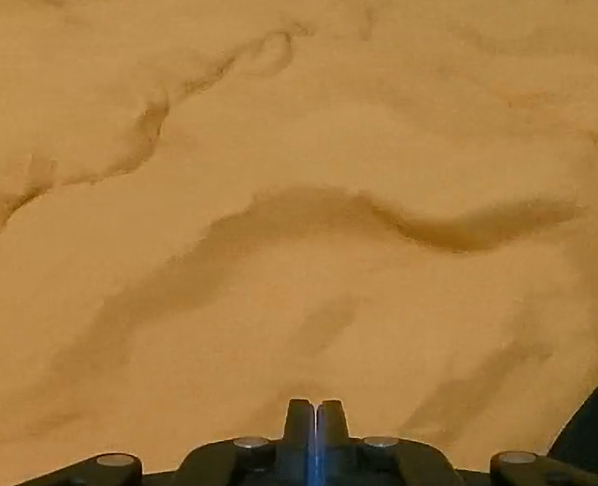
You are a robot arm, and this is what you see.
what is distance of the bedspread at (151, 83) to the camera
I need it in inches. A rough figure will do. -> I'd estimate 13 in.
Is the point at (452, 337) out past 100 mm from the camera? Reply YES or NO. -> YES.
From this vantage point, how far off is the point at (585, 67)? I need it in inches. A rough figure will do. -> Roughly 15 in from the viewpoint.
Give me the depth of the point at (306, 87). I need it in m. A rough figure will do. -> It's roughly 0.33 m from the lens.
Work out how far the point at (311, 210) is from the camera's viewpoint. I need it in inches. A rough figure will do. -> Approximately 11 in.
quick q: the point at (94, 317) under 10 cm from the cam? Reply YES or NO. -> NO.
